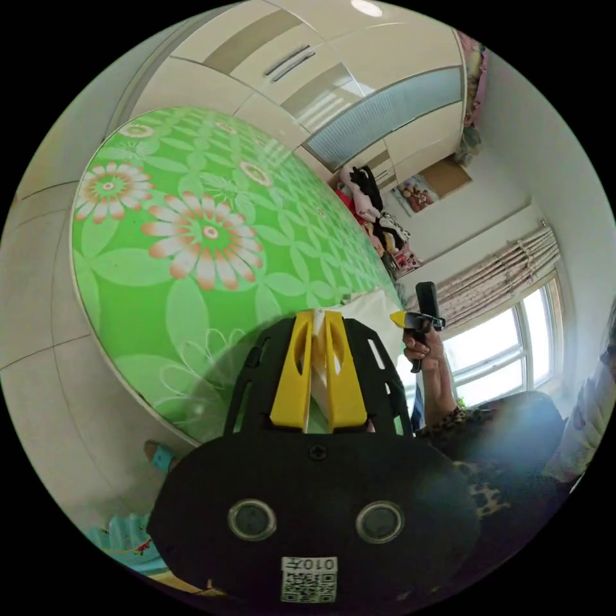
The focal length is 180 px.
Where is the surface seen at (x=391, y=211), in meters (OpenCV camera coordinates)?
(1.118, -1.393, 2.072)

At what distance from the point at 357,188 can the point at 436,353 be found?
134.9cm

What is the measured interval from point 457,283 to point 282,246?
222.5 centimetres

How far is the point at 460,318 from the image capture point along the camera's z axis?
1.70 meters

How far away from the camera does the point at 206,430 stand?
9.3 centimetres

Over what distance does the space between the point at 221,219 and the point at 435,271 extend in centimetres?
241.6

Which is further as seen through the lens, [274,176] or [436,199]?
[436,199]

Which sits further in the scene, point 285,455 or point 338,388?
point 338,388

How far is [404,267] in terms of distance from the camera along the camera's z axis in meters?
2.10

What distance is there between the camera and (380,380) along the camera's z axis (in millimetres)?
75

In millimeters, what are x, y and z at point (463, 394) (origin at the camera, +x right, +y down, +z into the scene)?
(2477, 1291, 2082)

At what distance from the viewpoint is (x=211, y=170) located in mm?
191

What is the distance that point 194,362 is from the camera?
4.22 inches

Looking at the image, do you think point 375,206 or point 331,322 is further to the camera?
point 375,206

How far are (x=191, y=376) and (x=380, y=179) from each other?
2181mm

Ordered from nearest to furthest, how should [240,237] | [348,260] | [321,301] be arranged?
[240,237] < [321,301] < [348,260]

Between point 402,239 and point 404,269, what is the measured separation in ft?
1.50

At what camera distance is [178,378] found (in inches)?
3.71

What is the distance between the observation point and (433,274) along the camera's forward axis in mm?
1896

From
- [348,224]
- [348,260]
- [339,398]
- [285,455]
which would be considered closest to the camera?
[285,455]

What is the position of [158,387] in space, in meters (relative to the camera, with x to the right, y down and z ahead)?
(-0.093, 0.045, 0.082)

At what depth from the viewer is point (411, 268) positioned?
2.06 m

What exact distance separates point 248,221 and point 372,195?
140.6 centimetres
